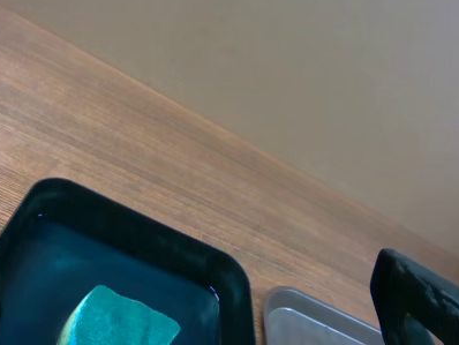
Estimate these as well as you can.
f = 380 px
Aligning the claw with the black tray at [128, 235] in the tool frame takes 47 mm to the left and 135 mm down.
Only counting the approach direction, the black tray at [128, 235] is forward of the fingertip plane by 170 mm.
